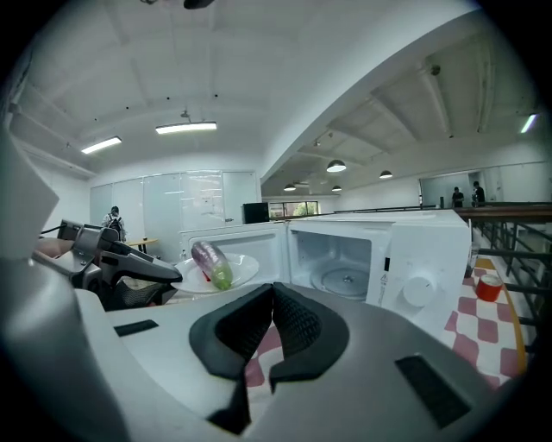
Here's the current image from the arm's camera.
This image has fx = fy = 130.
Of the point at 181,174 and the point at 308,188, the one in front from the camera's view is the point at 181,174.
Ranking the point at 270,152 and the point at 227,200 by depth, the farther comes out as the point at 227,200.
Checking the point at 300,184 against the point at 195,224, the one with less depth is the point at 195,224.
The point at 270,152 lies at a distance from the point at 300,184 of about 2.72 metres.
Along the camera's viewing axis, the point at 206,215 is 3.22 metres out.
